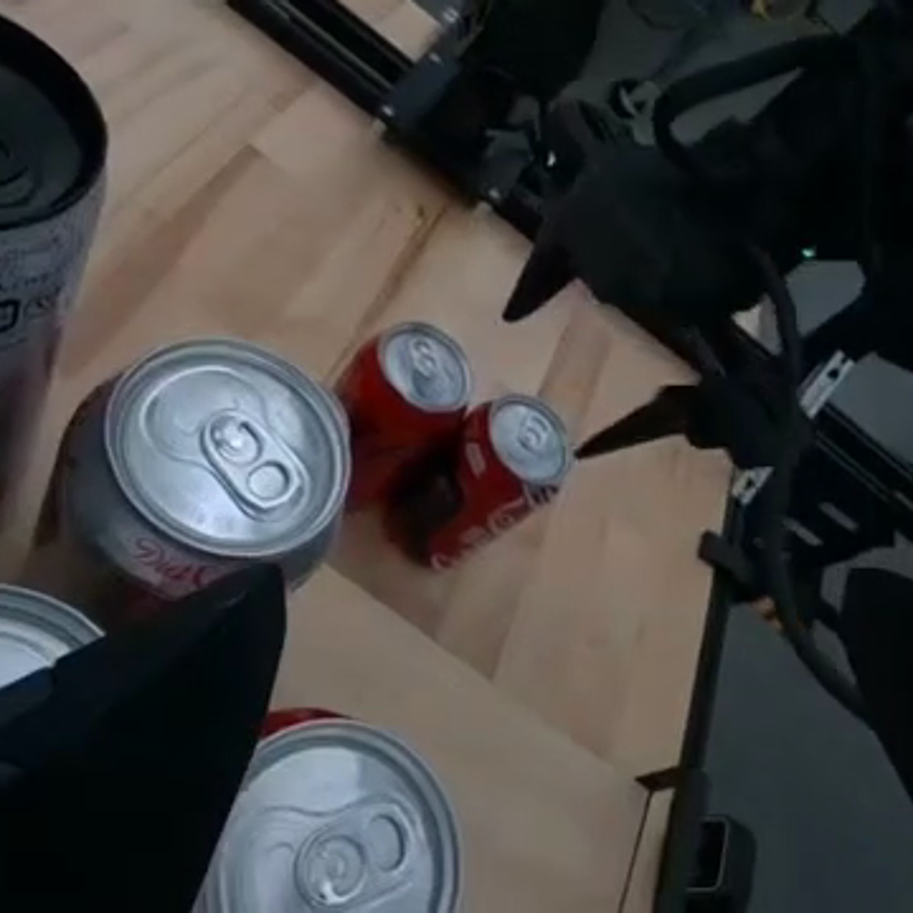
Distance from the fingertips to the silver-topped can @ (201,470): 10.0 centimeters.
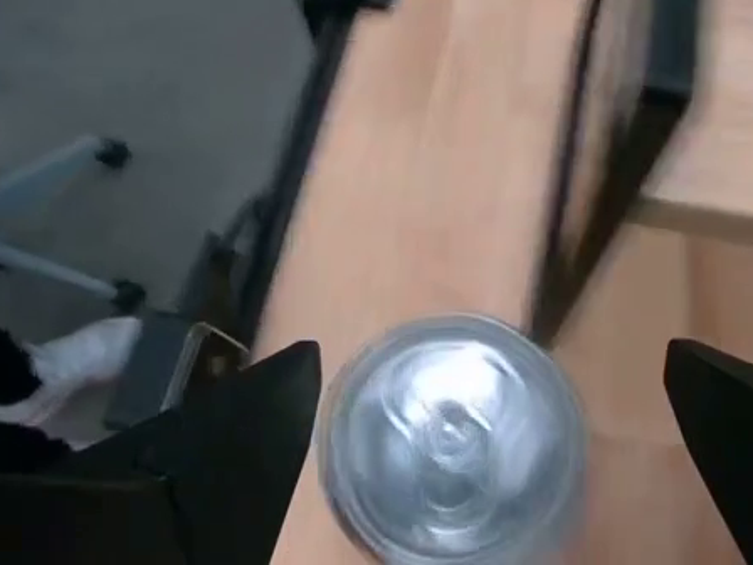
Distance from the fingertips to the silver can @ (449,436): 2.2 centimeters.
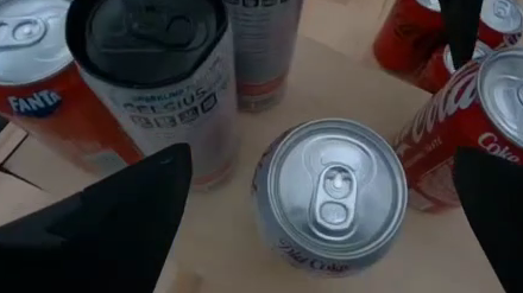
Distance from the fingertips to the silver can @ (327,191): 4.2 centimeters.
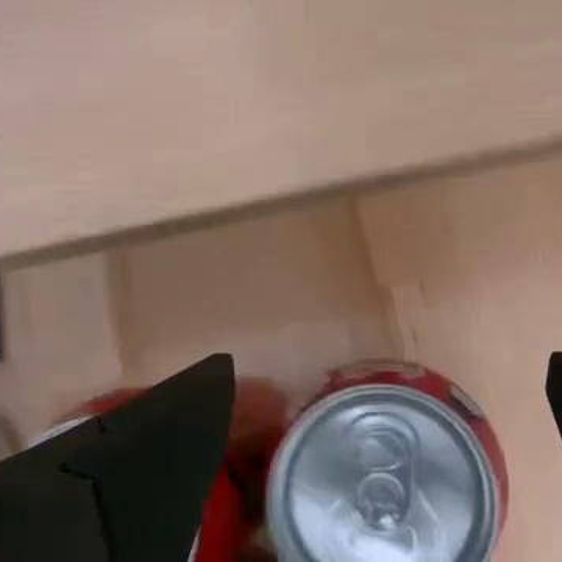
Distance from the fingertips to the red can @ (384,459): 3.1 centimeters.
